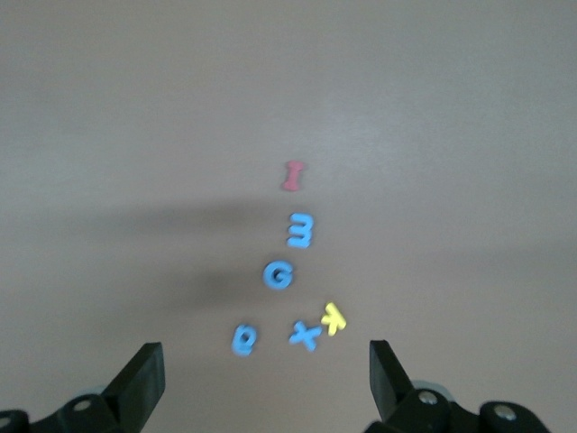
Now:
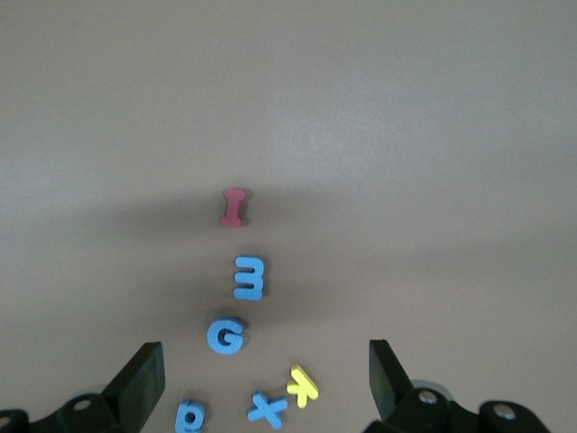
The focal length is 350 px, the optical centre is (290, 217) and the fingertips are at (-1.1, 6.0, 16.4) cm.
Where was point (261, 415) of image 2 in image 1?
[299, 339]
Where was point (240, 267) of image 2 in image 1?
[294, 221]
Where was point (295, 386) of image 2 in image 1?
[327, 318]
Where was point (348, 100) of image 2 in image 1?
[385, 101]
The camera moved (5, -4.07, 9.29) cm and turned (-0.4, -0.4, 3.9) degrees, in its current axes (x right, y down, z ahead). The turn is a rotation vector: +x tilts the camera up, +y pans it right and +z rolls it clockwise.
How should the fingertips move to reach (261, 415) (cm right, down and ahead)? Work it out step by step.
In image 1: (299, 339)
Lens distortion: small
With the camera's turn undone = (299, 339) rotated by (0.4, 0.4, -3.9) degrees = (310, 335)
Disparity in y = 335 - 415 = -80 px
Pixels from centre = 335 - 217 = 118 px
Depth = (focal length · move down - pixels from centre · move ahead) / disparity = (350 · (-4.07) - 118 · 9.29) / (-80) = (-1424.5 - 1096.22) / (-80) = -2520.72 / (-80) = 31.5 cm
Right of the camera ≈ -2.7 cm
Down from the camera ≈ 18.0 cm
Offset = (right, down, depth) - fingertips = (-2.7, 18.0, 31.5) - (-1.1, 6.0, 16.4) = (-1.6, 12.0, 15.1) cm
Would the fingertips close on that exact spot? no
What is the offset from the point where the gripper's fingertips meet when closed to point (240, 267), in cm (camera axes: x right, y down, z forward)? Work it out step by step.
In image 1: (294, 221)
Lens distortion: small
With the camera's turn undone = (294, 221) rotated by (0.4, 0.4, -3.9) degrees = (297, 218)
Disparity in x = 297 - 240 = 57 px
Pixels from centre = 297 - 290 = 7 px
Depth = (focal length · move right - pixels from centre · move ahead) / disparity = (350 · 5 - 7 · 9.29) / 57 = (1750 - 65.03) / 57 = 1684.97 / 57 = 29.6 cm
Right of the camera = (x - centre x) · depth / focal length = (240 - 290) · 29.6 / 350 = -4.2 cm
Down from the camera = (y - centre y) · depth / focal length = (267 - 217) · 29.6 / 350 = 4.2 cm
Offset = (right, down, depth) - fingertips = (-4.2, 4.2, 29.6) - (-1.1, 6.0, 16.4) = (-3.1, -1.8, 13.2) cm
Would the fingertips close on that exact spot? no
